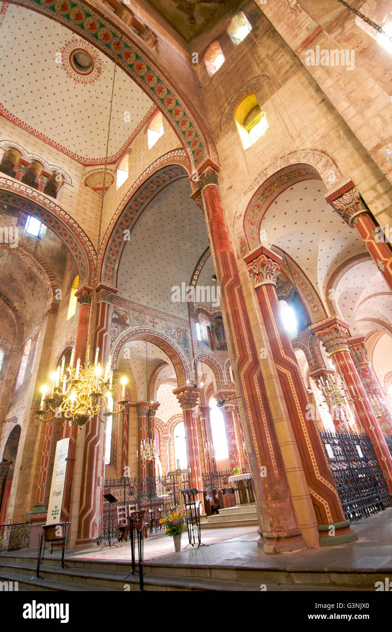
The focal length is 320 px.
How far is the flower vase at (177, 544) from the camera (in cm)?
540.6
